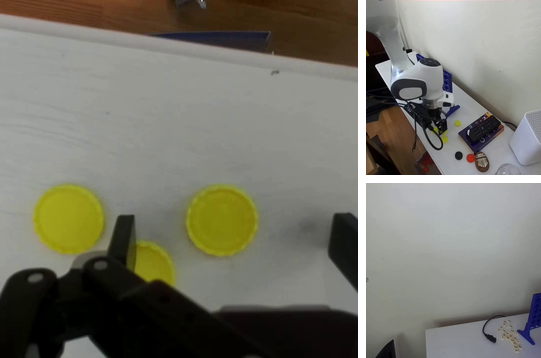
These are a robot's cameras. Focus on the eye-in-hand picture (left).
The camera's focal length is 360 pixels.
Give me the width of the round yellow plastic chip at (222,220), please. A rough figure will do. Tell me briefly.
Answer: 32 mm
